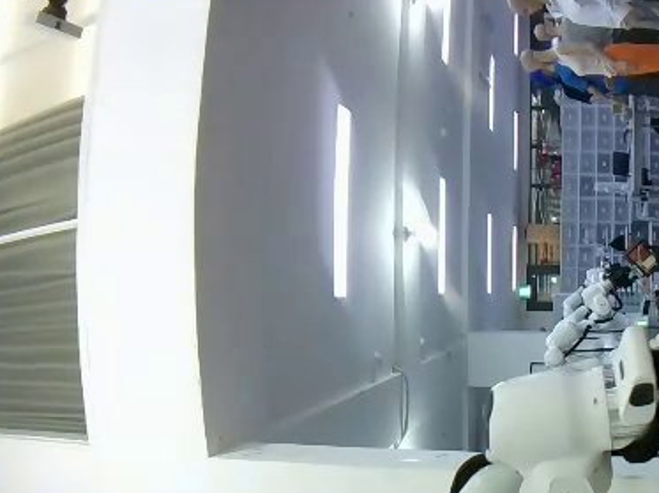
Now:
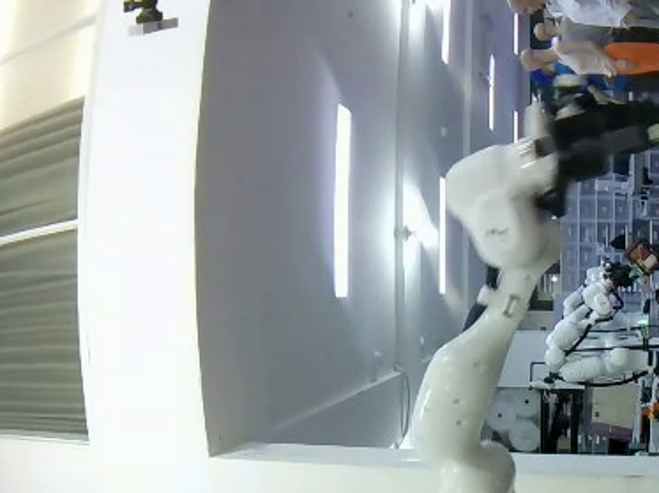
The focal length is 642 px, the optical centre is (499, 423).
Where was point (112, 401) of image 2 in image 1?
[111, 401]
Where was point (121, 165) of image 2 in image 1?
[120, 165]
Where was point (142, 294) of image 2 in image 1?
[141, 294]
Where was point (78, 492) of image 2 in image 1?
[77, 491]
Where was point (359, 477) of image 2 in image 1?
[358, 478]
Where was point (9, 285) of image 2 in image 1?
[9, 285]
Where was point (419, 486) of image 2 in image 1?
[419, 487]
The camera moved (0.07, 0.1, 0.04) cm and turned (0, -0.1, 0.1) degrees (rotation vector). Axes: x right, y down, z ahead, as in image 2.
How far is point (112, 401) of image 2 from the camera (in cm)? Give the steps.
In image 1: (111, 401)
Lens distortion: too large to triangulate
Depth by eye ≈ 185.7 cm
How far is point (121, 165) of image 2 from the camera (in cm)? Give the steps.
In image 1: (120, 165)
Lens distortion: too large to triangulate
Depth by eye ≈ 175.7 cm
